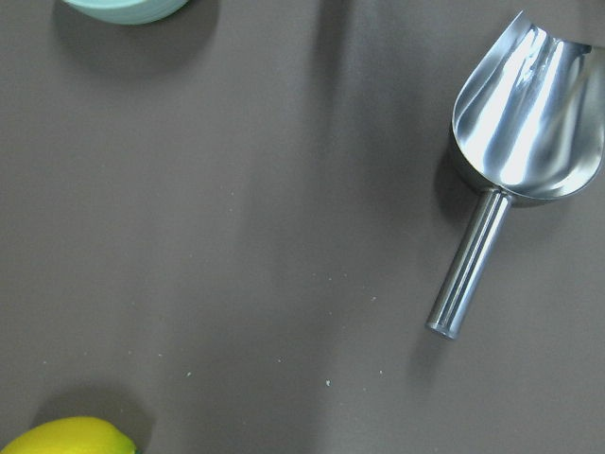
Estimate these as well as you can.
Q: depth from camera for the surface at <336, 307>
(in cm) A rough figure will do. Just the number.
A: 31
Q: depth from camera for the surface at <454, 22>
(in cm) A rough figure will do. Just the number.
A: 33
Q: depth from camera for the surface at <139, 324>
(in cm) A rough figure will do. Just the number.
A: 32
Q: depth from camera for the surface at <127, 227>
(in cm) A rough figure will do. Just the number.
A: 32
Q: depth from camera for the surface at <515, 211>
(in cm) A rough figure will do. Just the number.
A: 31
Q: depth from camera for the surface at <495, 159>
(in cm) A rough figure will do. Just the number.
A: 28
